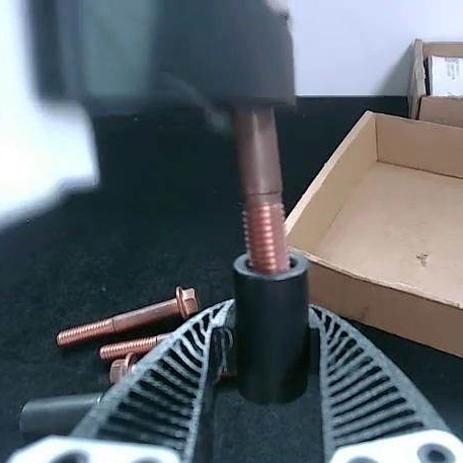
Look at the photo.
Jaw opening for the short black cylindrical sleeve @ [271, 329] in centimetres?
Answer: 1.8 cm
Quick one: the short black cylindrical sleeve @ [271, 329] or the loose black sleeve @ [60, 414], which is farther out from the camera?
Answer: The loose black sleeve
